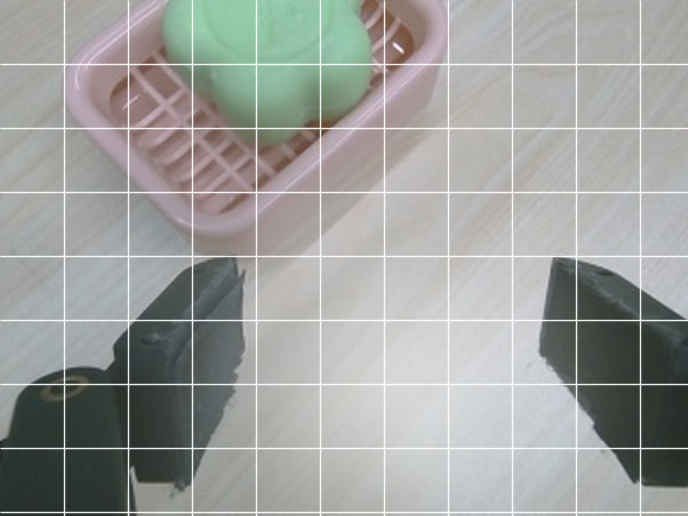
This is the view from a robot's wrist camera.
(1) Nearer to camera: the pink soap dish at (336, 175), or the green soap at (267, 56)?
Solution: green soap
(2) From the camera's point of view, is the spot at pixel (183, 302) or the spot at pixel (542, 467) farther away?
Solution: spot at pixel (542, 467)
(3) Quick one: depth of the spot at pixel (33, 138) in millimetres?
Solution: 181
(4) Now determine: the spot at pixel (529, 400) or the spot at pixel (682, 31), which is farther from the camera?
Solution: spot at pixel (682, 31)
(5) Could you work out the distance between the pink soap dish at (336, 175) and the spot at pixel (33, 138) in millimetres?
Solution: 120
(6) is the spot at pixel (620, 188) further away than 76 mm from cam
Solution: Yes
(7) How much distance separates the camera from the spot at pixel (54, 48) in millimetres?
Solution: 189
